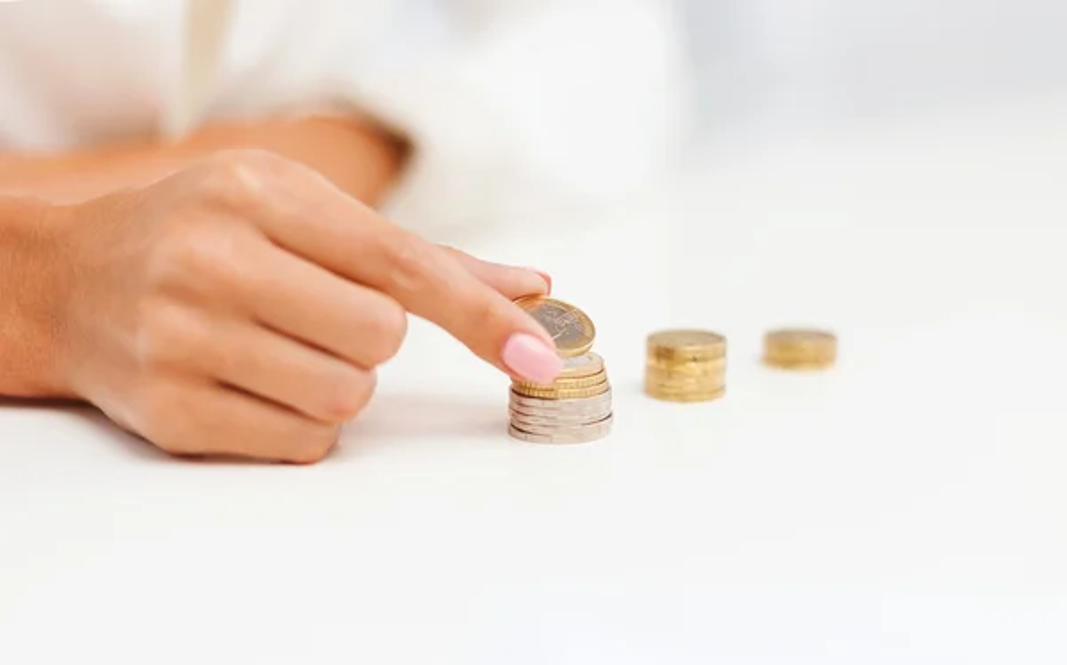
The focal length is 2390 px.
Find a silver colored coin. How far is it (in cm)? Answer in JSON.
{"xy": [557, 427], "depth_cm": 57.8}
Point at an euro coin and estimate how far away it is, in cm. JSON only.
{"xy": [566, 434], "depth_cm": 58.0}
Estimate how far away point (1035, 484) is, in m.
0.55
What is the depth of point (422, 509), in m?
0.54
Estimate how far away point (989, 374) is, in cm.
63.2
